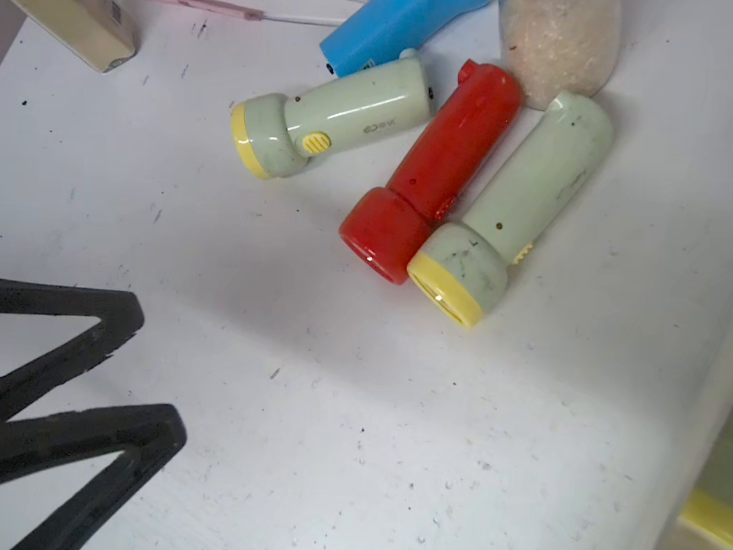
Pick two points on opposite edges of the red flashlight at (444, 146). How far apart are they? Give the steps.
Physical span ≈ 12.2 cm
Endpoints: (367, 262), (497, 67)
Apparent span = √((497 − 367)² + (262 − 67)²) = 234 px
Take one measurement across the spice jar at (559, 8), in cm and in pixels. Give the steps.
Physical span ≈ 5.9 cm
Endpoints: (500, 10), (620, 7)
Apparent span = √((620 − 500)² + (10 − 7)²) = 120 px
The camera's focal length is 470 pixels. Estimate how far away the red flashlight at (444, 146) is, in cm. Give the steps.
Depth = focal length × physical span / apparent span = 470 × 12.2 / 234 = 24.5 cm
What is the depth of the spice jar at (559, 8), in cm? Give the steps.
Depth = focal length × physical span / apparent span = 470 × 5.9 / 120 = 23.1 cm
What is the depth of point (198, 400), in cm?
30.1
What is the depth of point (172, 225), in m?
0.342
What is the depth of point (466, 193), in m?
0.279
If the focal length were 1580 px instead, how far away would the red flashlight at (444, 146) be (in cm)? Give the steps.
Depth = focal length × physical span / apparent span = 1580 × 12.2 / 234 = 82.4 cm
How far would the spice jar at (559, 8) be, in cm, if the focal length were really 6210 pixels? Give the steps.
Depth = focal length × physical span / apparent span = 6210 × 5.9 / 120 = 305.3 cm
